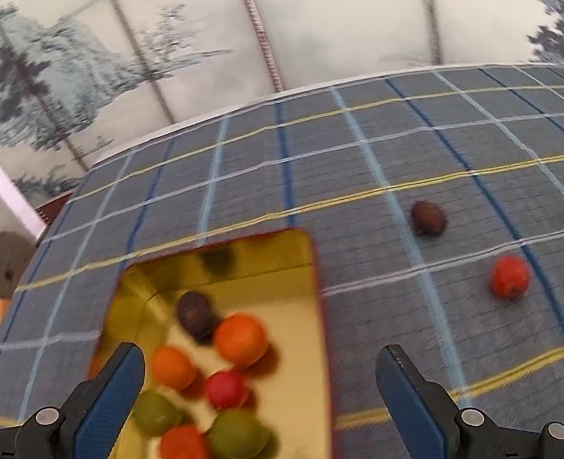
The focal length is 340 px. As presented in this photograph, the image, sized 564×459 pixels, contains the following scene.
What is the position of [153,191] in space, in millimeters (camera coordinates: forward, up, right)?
(477, 58, -192)

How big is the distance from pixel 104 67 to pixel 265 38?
645 millimetres

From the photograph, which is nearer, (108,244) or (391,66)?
(108,244)

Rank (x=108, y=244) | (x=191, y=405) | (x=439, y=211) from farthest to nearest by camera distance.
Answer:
(x=108, y=244) → (x=439, y=211) → (x=191, y=405)

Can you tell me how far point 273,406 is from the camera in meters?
0.211

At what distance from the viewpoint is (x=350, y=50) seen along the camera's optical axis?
0.855m

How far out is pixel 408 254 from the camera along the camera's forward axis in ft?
0.906

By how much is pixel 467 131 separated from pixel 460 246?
0.212 meters

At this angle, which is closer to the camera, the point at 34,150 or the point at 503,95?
the point at 503,95

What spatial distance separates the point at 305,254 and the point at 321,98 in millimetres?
377

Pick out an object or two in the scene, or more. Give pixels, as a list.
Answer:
- tin (315, 322)

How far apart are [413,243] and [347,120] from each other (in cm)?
26.0

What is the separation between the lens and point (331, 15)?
0.783 m

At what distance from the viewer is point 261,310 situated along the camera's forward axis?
0.274 metres

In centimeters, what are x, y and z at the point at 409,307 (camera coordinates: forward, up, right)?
(24.1, -5.8, 9.9)

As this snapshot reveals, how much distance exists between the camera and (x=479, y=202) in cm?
29.5

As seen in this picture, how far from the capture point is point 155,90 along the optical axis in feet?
3.659

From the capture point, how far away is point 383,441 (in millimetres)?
174
